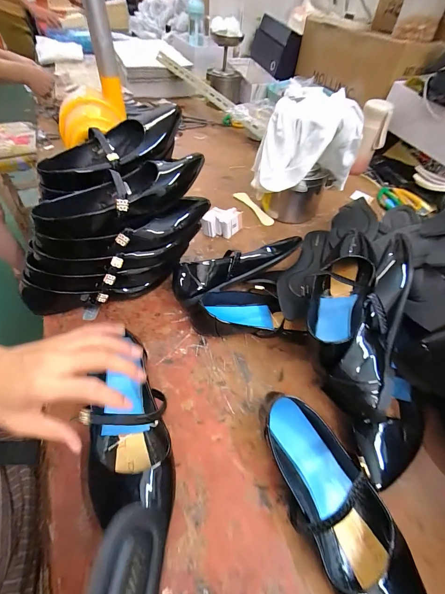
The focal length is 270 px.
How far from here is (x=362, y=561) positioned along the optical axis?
27.1 centimetres

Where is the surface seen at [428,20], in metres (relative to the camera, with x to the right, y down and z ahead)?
(0.519, -0.695, 0.667)

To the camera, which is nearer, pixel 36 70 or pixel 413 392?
pixel 413 392

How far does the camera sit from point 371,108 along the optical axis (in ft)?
2.196

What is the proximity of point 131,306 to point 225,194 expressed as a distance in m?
0.400

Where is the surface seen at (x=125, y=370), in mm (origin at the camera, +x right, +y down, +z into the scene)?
(-95, 72, 269)

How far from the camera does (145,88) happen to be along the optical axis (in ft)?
3.611

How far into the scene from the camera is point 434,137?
668 millimetres

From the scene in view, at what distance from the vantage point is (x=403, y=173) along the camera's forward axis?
0.756m

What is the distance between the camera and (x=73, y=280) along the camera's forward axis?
0.393 meters

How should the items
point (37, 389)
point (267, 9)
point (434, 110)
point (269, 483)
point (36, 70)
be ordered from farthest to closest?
point (267, 9) > point (36, 70) > point (434, 110) > point (269, 483) > point (37, 389)

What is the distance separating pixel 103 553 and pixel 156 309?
315 millimetres

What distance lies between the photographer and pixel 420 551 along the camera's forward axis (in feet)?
0.919

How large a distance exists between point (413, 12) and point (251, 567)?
1.158 m

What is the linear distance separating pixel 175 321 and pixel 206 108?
0.998m

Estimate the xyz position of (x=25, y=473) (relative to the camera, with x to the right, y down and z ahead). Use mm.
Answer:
(-240, 214, 337)

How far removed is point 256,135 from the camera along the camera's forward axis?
2.833 feet

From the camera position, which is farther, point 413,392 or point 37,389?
point 413,392

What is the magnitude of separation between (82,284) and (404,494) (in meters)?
0.480

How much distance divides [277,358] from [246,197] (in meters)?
0.433

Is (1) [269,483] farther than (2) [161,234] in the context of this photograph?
No

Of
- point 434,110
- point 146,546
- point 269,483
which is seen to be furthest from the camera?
point 434,110

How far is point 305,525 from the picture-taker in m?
0.252
